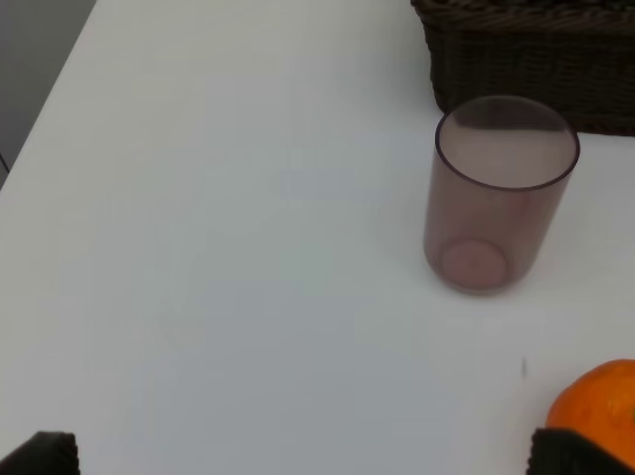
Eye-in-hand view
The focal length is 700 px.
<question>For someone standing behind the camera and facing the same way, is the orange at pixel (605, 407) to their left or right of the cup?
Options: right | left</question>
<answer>right</answer>
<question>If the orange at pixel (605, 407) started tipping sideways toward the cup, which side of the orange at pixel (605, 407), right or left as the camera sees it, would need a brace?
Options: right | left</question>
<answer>left</answer>
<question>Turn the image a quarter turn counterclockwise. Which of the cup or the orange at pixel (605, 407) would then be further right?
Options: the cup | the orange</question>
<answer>the orange</answer>
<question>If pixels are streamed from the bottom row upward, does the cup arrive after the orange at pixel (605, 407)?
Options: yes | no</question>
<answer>yes</answer>
